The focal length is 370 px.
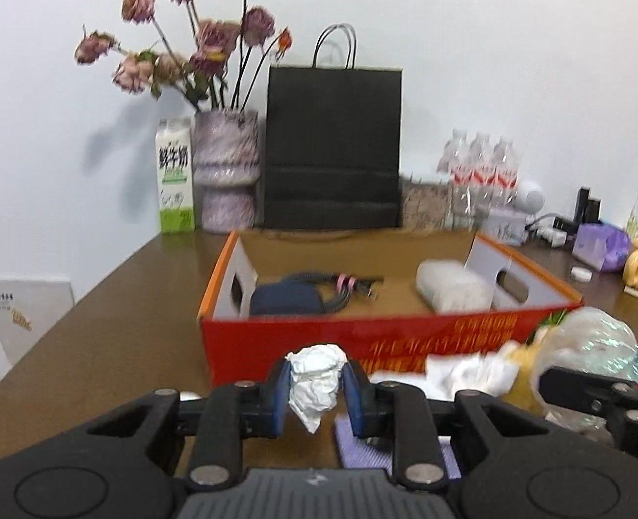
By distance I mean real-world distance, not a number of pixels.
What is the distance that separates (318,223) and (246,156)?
18.9 centimetres

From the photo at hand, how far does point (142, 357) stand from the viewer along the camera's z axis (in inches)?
12.13

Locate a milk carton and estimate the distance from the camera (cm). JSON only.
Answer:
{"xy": [176, 174], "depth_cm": 68.4}

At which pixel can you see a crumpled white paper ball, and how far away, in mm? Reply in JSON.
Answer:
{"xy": [316, 382], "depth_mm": 130}

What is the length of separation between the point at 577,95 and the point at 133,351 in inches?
43.17

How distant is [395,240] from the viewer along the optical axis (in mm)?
473

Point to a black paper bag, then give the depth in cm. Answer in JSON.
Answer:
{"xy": [333, 145], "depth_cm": 66.9}

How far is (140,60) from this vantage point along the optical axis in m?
0.510

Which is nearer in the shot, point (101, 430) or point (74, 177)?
point (101, 430)

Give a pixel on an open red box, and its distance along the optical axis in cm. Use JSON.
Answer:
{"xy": [370, 341], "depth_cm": 25.1}

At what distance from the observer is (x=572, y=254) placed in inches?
26.00

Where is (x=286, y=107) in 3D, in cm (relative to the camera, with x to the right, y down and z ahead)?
(-6.1, -28.5, 64.5)

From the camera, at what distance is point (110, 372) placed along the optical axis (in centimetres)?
28.3

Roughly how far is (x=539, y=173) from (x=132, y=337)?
3.061 ft

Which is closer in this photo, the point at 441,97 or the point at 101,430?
the point at 101,430

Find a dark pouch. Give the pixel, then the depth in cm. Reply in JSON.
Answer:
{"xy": [285, 298], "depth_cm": 35.4}

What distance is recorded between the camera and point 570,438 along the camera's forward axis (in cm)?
5.8

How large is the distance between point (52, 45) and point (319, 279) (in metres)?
0.929

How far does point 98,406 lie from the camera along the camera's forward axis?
0.238 m

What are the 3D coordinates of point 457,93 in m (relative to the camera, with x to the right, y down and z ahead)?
(0.314, -0.382, 0.735)

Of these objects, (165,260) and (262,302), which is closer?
(262,302)

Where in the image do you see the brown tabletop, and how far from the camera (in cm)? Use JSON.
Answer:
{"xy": [125, 302], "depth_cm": 41.6}

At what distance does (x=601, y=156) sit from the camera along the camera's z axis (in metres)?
0.777
